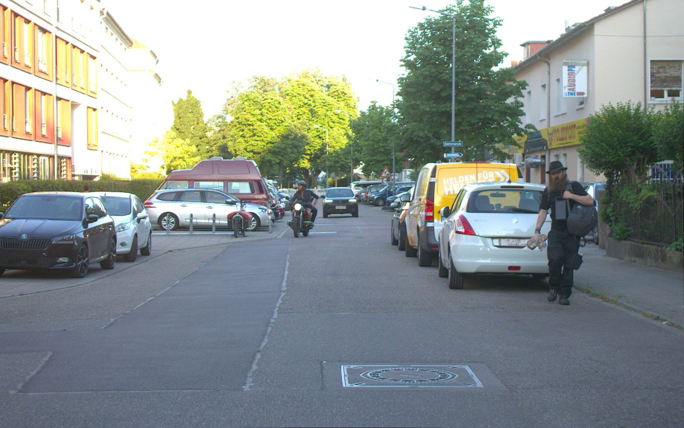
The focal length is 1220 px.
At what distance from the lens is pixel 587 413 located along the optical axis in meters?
7.78

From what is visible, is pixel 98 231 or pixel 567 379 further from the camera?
pixel 98 231

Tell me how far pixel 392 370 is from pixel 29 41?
184ft

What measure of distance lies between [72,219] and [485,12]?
3402 cm

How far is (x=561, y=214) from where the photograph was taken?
1491 centimetres

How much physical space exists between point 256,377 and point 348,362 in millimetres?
1082

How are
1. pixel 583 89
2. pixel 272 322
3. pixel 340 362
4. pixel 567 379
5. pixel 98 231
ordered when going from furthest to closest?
pixel 583 89
pixel 98 231
pixel 272 322
pixel 340 362
pixel 567 379

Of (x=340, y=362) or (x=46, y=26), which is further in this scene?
(x=46, y=26)

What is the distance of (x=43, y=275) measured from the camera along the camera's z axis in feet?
69.5

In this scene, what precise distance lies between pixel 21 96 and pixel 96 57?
19715 mm

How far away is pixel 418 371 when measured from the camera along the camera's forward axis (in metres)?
9.47

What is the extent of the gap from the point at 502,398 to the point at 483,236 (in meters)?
8.02

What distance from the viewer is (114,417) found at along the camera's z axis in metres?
7.50

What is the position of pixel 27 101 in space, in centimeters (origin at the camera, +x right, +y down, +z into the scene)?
(-1579, -546, 6181)

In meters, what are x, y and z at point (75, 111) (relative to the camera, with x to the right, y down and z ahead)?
(-15.75, -5.83, 72.71)

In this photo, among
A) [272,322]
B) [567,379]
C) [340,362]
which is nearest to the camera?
[567,379]

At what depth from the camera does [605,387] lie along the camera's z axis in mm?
8798

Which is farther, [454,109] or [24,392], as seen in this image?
[454,109]

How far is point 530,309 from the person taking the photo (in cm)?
1409

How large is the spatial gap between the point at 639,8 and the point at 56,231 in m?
33.9

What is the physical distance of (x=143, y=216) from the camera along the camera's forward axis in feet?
86.7

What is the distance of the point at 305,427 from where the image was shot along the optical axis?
733 cm

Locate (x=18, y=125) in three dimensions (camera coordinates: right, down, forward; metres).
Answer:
(-15.81, -4.12, 60.06)
